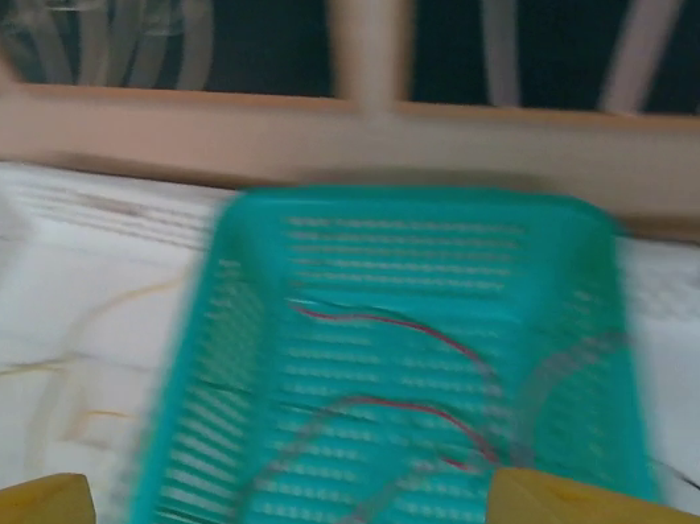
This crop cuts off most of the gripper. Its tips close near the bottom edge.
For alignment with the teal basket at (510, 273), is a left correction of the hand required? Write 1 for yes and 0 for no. 0
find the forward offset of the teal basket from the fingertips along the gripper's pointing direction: Around 11.0 inches.
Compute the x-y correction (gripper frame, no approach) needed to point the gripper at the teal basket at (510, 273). 6.5 inches right, 2.9 inches down.
